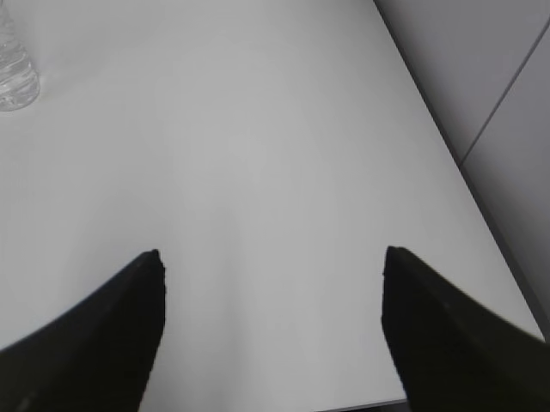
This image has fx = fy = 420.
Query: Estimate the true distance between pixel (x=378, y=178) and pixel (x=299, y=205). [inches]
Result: 3.8 in
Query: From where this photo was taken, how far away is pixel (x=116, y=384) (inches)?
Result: 3.5 in
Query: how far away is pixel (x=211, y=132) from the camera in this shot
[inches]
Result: 18.3 in
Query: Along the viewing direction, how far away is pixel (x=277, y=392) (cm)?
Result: 31.5 cm
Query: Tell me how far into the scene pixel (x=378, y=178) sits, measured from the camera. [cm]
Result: 45.2 cm
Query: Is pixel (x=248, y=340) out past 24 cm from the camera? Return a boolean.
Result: true
